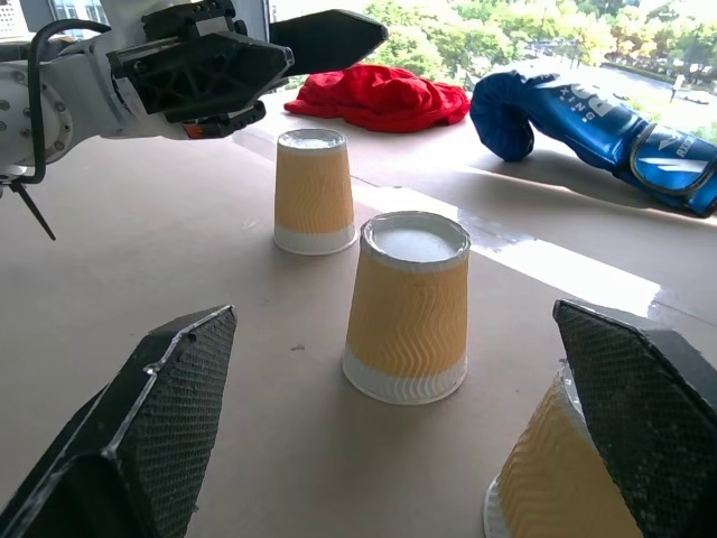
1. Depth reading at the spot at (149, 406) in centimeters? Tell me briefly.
6.5 centimetres.
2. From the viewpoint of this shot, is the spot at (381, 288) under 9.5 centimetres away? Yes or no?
No.
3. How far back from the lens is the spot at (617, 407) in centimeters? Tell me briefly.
Estimated at 7.7 centimetres.
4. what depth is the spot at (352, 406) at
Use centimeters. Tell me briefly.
22.8 centimetres from the camera.
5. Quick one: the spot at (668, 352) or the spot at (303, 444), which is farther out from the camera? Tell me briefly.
The spot at (303, 444), I'd say.
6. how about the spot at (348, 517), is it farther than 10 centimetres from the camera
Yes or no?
Yes.
